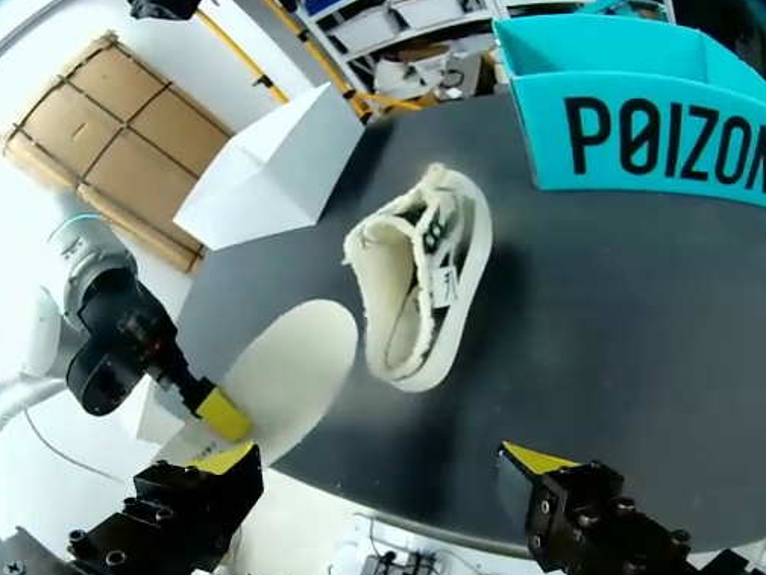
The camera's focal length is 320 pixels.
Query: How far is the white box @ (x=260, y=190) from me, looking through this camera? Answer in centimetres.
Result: 45.4 cm
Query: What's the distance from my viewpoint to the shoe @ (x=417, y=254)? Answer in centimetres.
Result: 24.9 cm
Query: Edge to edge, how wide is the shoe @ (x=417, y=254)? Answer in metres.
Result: 0.132 m
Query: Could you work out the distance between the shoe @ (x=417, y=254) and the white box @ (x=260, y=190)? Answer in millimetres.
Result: 348 mm
